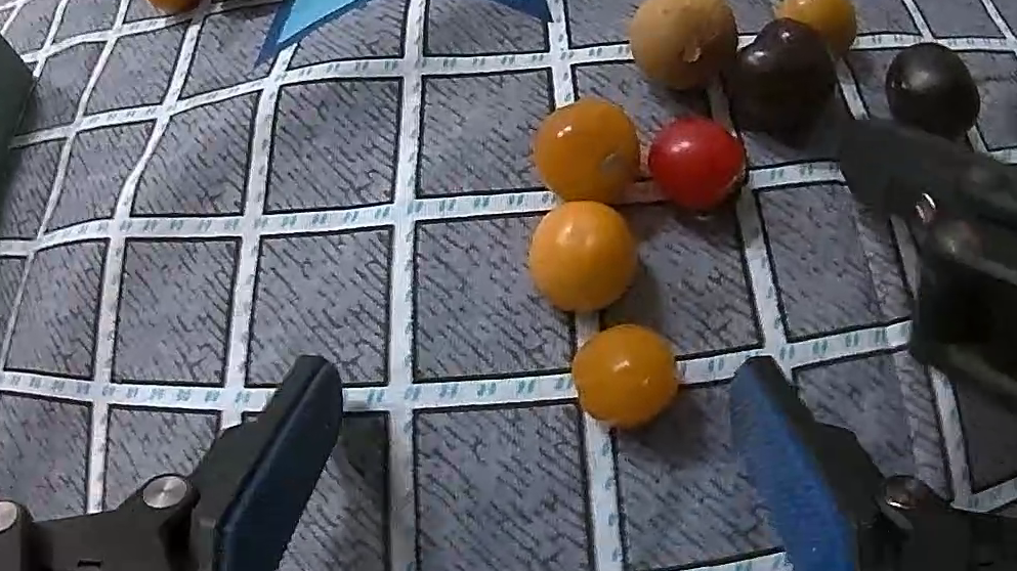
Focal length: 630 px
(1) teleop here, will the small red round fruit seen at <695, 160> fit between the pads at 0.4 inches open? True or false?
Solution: false
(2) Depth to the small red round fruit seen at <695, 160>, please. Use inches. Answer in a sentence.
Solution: The camera is separated from the small red round fruit seen at <695, 160> by 5.1 inches.
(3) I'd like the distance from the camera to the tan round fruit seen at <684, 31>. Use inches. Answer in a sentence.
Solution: The distance between the camera and the tan round fruit seen at <684, 31> comes out to 5.6 inches.
